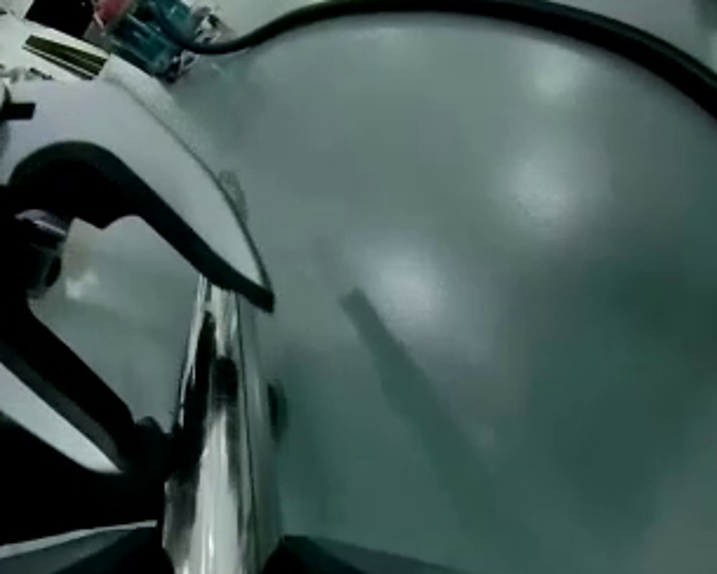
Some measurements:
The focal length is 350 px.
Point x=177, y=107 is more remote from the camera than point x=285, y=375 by 68.1 cm.
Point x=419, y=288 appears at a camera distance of 44.7 cm.
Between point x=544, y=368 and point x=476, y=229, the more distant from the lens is point x=476, y=229.
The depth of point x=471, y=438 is 35.1 cm.
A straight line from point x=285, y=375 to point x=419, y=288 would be 21.1 cm long.
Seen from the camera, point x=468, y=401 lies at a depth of 36.8 cm.
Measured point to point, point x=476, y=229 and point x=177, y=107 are 120.7 cm apart.
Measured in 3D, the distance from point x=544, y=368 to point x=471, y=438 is 9.7 cm.
